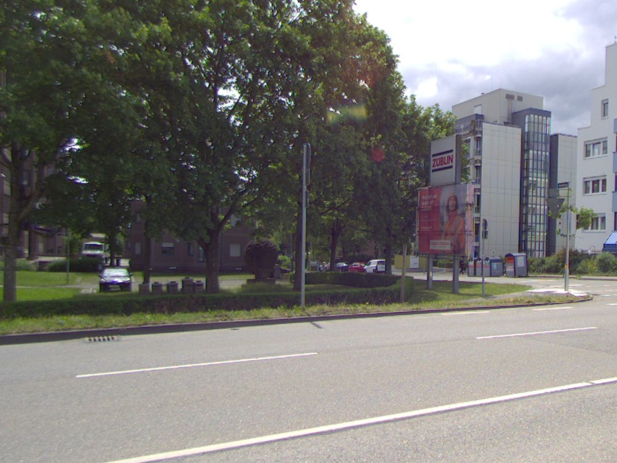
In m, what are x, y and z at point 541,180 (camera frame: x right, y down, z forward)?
(31.49, -6.69, 70.39)

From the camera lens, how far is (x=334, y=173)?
2118 centimetres

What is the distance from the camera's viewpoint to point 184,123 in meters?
17.3

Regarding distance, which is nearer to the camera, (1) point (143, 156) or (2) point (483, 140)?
(1) point (143, 156)

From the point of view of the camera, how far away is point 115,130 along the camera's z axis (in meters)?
16.4

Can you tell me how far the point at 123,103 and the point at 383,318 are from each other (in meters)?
8.62

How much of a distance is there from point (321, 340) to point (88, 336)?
13.3 feet

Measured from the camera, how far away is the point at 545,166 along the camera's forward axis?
70.6m

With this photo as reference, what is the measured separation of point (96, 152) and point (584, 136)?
2012 inches

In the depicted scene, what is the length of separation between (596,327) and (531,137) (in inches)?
2634

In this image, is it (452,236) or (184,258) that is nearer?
(452,236)

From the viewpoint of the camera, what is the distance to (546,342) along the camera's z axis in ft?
26.4

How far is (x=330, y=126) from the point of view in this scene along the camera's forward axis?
22.1 meters

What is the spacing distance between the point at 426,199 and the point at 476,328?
1611cm

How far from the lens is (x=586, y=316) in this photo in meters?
11.3

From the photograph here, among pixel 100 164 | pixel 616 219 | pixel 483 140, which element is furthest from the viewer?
pixel 483 140

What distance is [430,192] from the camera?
25.0 meters

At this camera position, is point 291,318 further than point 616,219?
No

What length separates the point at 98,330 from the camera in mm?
10123

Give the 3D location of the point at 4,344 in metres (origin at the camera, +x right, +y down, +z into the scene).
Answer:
(-4.60, 1.68, 9.15)

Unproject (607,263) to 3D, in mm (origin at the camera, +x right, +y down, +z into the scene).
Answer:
(22483, 2246, 38290)

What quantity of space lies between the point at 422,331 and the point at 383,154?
1653cm

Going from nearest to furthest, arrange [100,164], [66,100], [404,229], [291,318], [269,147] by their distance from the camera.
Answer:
[291,318] < [66,100] < [100,164] < [269,147] < [404,229]
